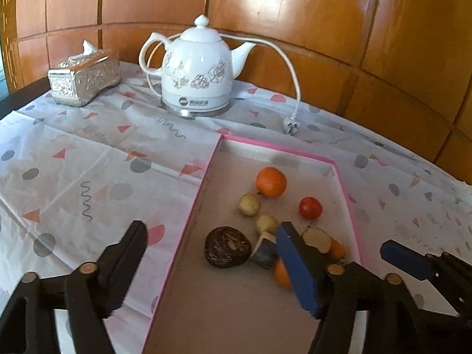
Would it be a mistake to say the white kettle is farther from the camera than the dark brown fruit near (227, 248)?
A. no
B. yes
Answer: A. no
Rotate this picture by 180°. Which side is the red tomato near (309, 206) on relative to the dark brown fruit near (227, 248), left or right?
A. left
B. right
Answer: A. left
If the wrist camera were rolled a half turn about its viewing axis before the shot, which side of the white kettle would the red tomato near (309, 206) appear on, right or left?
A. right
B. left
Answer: B. left
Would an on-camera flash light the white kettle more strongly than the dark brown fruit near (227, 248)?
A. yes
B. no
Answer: B. no
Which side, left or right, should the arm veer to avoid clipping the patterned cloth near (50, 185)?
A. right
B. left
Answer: A. right
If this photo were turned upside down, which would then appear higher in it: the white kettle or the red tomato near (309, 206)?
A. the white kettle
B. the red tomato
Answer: B. the red tomato
